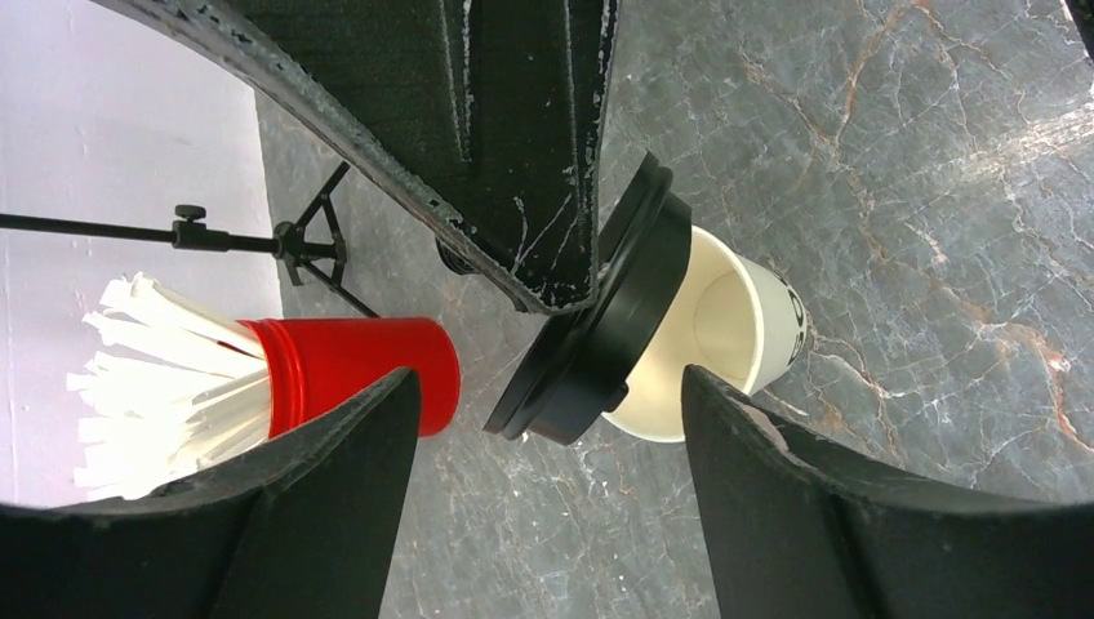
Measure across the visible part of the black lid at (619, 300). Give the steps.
Physical size ≈ 6.9 cm
Edges: (539, 434), (680, 201)
Apparent size = √((680 − 539)² + (434 − 201)²) = 272 px
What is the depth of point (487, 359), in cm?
44.1
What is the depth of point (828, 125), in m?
0.282
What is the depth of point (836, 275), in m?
0.280
